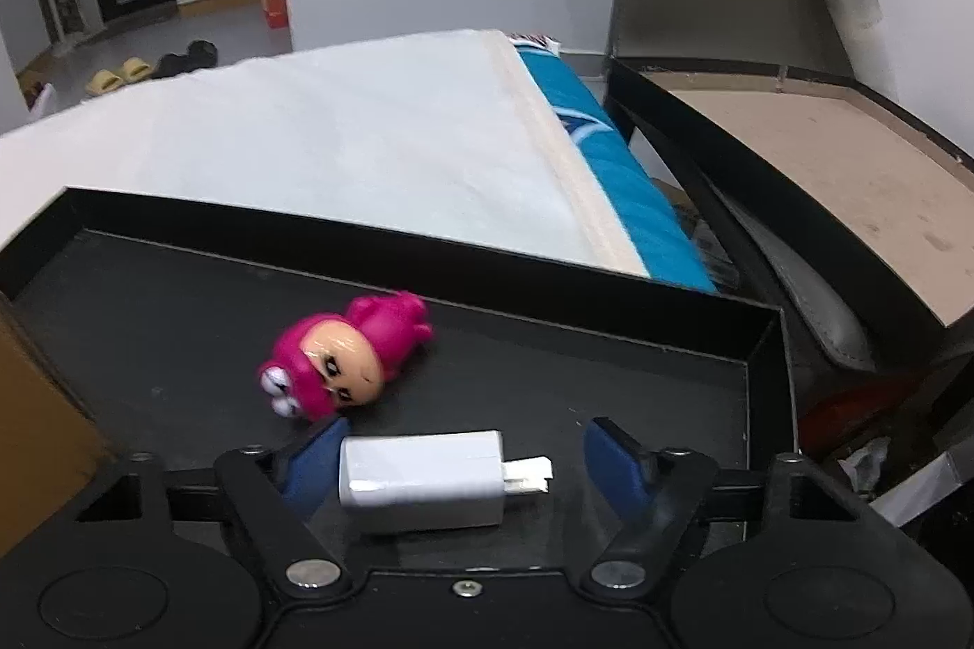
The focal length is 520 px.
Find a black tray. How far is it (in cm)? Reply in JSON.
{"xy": [156, 306], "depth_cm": 23.4}
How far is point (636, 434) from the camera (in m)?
0.184
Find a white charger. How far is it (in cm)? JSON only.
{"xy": [427, 482], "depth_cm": 13.9}
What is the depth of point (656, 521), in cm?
6.8
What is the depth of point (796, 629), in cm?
4.0
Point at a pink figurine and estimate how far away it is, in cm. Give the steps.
Position in the image: (331, 363)
Endpoints: (330, 313), (365, 403)
Span in pixels = √((365 - 330)² + (403 - 313)²) = 97 px
Actual span ≈ 3.4 cm
Depth = focal length × actual span / span in pixels = 520 × 3.4 / 97 = 18.2 cm
